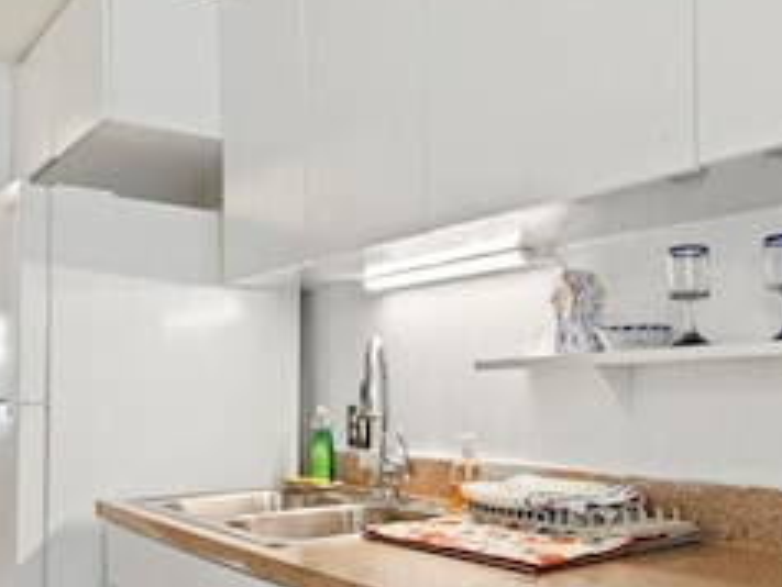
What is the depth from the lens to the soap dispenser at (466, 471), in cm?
208.8
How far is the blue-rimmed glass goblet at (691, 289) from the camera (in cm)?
151.9
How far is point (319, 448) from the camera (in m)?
2.44
